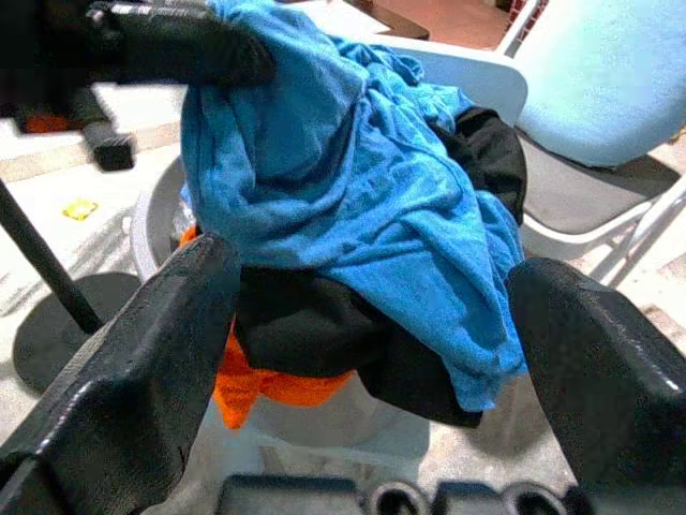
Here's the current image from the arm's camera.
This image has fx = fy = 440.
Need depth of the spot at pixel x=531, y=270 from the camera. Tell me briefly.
9.8 centimetres, roughly.
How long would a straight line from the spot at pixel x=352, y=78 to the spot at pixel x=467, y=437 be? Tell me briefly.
About 77.3 centimetres apart.
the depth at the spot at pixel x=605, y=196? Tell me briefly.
About 68.1 centimetres.
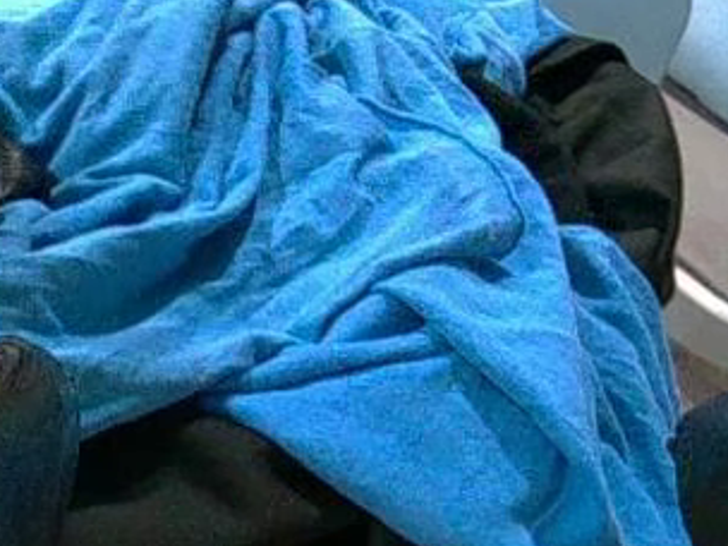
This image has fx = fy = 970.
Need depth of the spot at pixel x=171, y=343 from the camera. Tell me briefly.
23.2 centimetres, roughly.
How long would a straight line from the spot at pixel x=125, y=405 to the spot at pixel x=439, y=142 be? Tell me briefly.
About 12.6 centimetres apart.
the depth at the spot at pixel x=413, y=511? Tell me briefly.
About 22.4 centimetres.
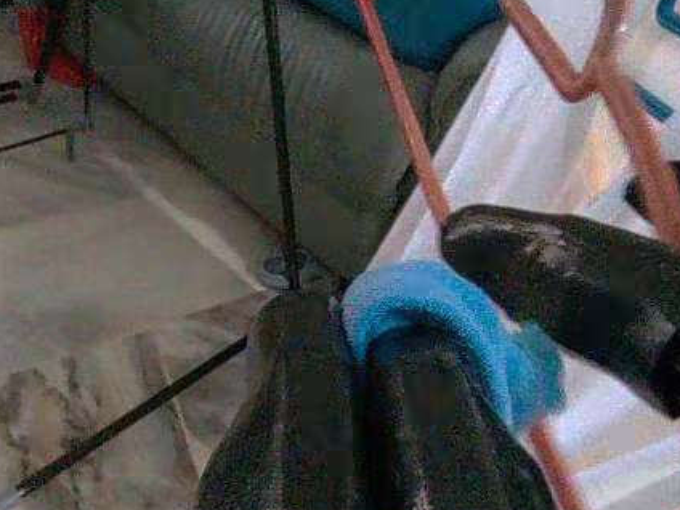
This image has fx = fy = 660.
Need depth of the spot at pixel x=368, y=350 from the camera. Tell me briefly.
8.2 centimetres, roughly.
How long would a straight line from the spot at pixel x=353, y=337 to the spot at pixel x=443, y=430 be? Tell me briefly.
About 2.1 centimetres apart.
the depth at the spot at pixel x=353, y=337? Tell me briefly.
About 8.3 centimetres.
